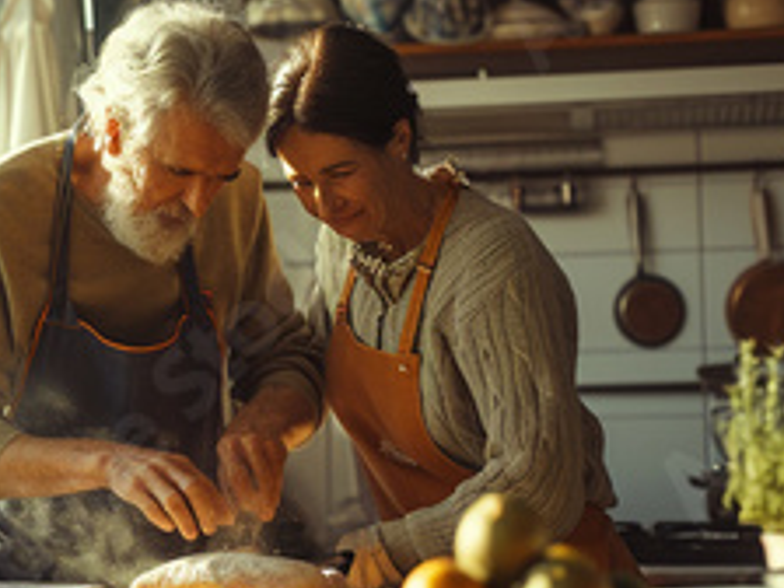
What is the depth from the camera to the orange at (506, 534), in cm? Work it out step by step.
Opposite edges: (526, 504), (465, 574)
Actual size across the view: about 6.1 cm
Size in pixels = sqrt((526 - 465)^2 + (574 - 504)^2) = 93 px
Focal length: about 1700 px
Distance = focal length * actual size / size in pixels = 1700 * 6.1 / 93 = 111.5 cm
